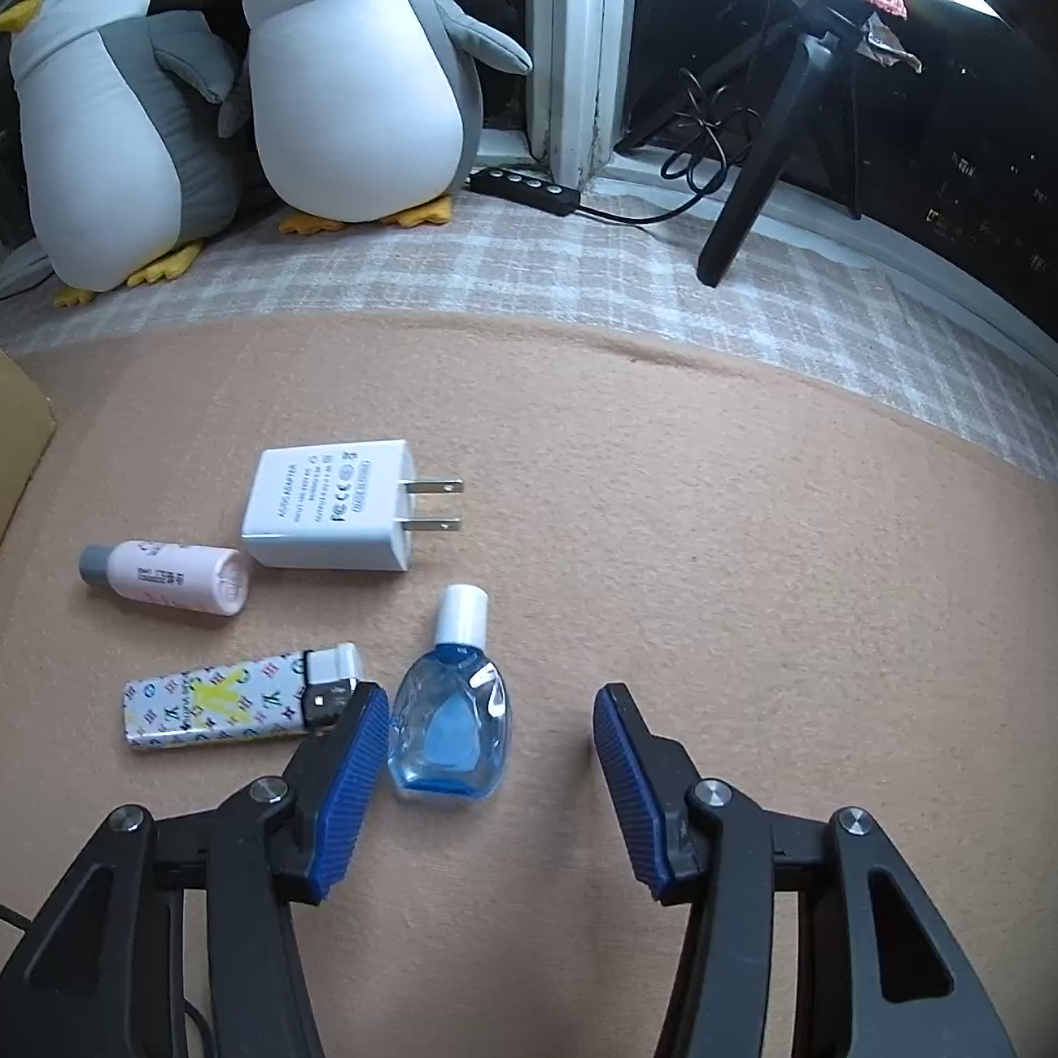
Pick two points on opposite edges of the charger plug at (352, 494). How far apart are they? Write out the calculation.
Actual size ≈ 3.7 cm
Edge pixels: (350, 568), (354, 442)
Size in pixels = √((354 − 350)² + (568 − 442)²) = 126 px
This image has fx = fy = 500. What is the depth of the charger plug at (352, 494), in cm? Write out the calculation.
Depth = focal length × actual size / size in pixels = 500 × 3.7 / 126 = 14.7 cm
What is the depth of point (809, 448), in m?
0.166
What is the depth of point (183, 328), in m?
0.208
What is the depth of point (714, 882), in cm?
5.5
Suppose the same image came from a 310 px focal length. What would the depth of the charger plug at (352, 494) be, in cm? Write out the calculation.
Depth = focal length × actual size / size in pixels = 310 × 3.7 / 126 = 9.1 cm
